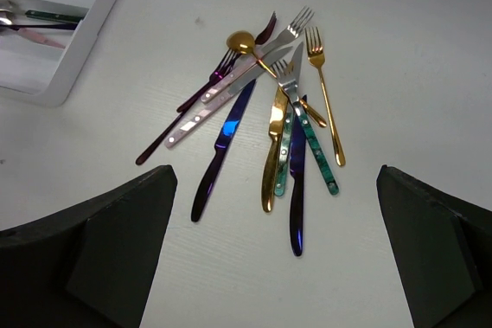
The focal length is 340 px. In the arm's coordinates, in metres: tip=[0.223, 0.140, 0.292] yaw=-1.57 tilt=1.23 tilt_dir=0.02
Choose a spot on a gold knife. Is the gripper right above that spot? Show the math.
Gold knife: at (281, 100)
Spot straight below the gripper: (294, 229)
Offset right in the picture ~ -0.014 m
Offset up in the picture ~ 0.173 m
Picture right, in the arm's axes = (cos(yaw), sin(yaw)) = (cos(-1.57), sin(-1.57)) = (0.001, -1.000)
Picture up, in the arm's axes = (-sin(yaw), cos(yaw)) = (1.000, 0.001)
Move = offset right * picture right + offset up * picture up = -0.014 * (0.001, -1.000) + 0.173 * (1.000, 0.001) = (0.173, 0.014) m
Goal = tip + move = (0.223, 0.140) + (0.173, 0.014) = (0.396, 0.154) m
Length of the move = sqrt(0.173**2 + 0.014**2) = 0.174 m
Lined up (within 0.02 m)? 0.174 >= 0.02, so no
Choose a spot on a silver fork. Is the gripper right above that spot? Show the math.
Silver fork: at (287, 80)
Spot straight below the gripper: (294, 229)
Offset right in the picture ~ -0.005 m
Offset up in the picture ~ 0.206 m
Picture right, in the arm's axes = (cos(yaw), sin(yaw)) = (cos(-1.57), sin(-1.57)) = (0.001, -1.000)
Picture up, in the arm's axes = (-sin(yaw), cos(yaw)) = (1.000, 0.001)
Move = offset right * picture right + offset up * picture up = -0.005 * (0.001, -1.000) + 0.206 * (1.000, 0.001) = (0.206, 0.005) m
Goal = tip + move = (0.223, 0.140) + (0.206, 0.005) = (0.429, 0.145) m
Length of the move = sqrt(0.206**2 + 0.005**2) = 0.206 m
Lined up (within 0.02 m)? 0.206 >= 0.02, so no
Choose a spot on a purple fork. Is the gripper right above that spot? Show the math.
Purple fork: at (226, 66)
Spot straight below the gripper: (294, 229)
Offset right in the picture ~ -0.096 m
Offset up in the picture ~ 0.233 m
Picture right, in the arm's axes = (cos(yaw), sin(yaw)) = (cos(-1.57), sin(-1.57)) = (0.001, -1.000)
Picture up, in the arm's axes = (-sin(yaw), cos(yaw)) = (1.000, 0.001)
Move = offset right * picture right + offset up * picture up = -0.096 * (0.001, -1.000) + 0.233 * (1.000, 0.001) = (0.233, 0.096) m
Goal = tip + move = (0.223, 0.140) + (0.233, 0.096) = (0.456, 0.236) m
Length of the move = sqrt(0.233**2 + 0.096**2) = 0.252 m
Lined up (within 0.02 m)? 0.252 >= 0.02, so no
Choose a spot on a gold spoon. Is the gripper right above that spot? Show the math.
Gold spoon: at (240, 41)
Spot straight below the gripper: (294, 229)
Offset right in the picture ~ -0.075 m
Offset up in the picture ~ 0.275 m
Picture right, in the arm's axes = (cos(yaw), sin(yaw)) = (cos(-1.57), sin(-1.57)) = (0.001, -1.000)
Picture up, in the arm's axes = (-sin(yaw), cos(yaw)) = (1.000, 0.001)
Move = offset right * picture right + offset up * picture up = -0.075 * (0.001, -1.000) + 0.275 * (1.000, 0.001) = (0.275, 0.075) m
Goal = tip + move = (0.223, 0.140) + (0.275, 0.075) = (0.498, 0.215) m
Length of the move = sqrt(0.275**2 + 0.075**2) = 0.285 m
Lined up (within 0.02 m)? 0.285 >= 0.02, so no
